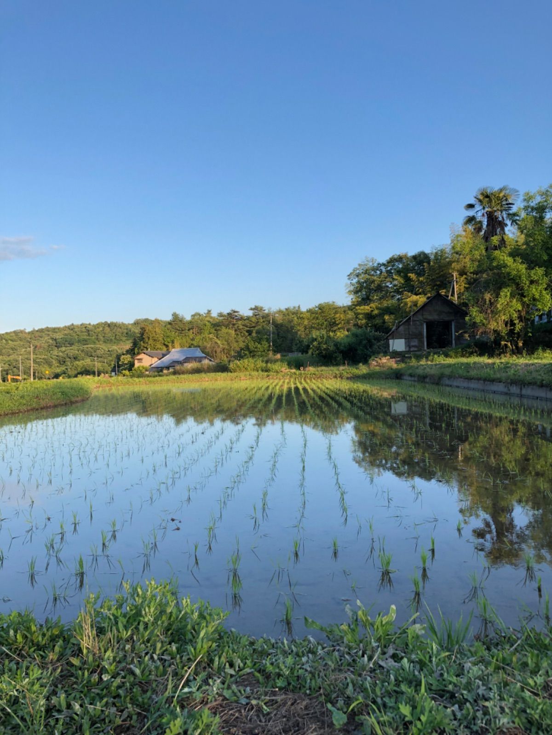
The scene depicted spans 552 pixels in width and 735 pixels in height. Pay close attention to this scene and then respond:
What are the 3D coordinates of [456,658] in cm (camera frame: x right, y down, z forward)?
(79, 127, 207)

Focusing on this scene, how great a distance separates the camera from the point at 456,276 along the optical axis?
32.8 metres

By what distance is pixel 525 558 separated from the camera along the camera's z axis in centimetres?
343

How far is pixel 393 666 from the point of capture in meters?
2.03

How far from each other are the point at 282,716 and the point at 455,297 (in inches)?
1252

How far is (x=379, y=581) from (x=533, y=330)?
22633mm

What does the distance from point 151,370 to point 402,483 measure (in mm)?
48381

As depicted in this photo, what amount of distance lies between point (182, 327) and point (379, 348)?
1767 inches

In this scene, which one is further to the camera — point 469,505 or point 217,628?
point 469,505

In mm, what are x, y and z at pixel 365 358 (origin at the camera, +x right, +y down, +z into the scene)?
(6677, -700, 35156)

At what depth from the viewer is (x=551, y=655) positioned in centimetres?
205

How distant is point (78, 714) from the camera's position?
1.89 meters

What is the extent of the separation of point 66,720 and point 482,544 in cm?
309

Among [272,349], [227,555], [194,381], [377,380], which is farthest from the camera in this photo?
[272,349]

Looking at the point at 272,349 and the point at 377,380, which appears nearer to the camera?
the point at 377,380

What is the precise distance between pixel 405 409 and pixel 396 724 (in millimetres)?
11550

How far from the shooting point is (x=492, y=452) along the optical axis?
275 inches

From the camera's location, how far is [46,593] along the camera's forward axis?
3.27 meters

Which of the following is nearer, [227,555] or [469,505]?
[227,555]

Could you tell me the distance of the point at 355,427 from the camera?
10125 mm

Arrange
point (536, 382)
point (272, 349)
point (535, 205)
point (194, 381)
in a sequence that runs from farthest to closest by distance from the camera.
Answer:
point (272, 349)
point (194, 381)
point (535, 205)
point (536, 382)

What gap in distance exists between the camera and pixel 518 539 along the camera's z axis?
378 centimetres

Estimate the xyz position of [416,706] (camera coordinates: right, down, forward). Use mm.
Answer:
(522, 1257, 1752)
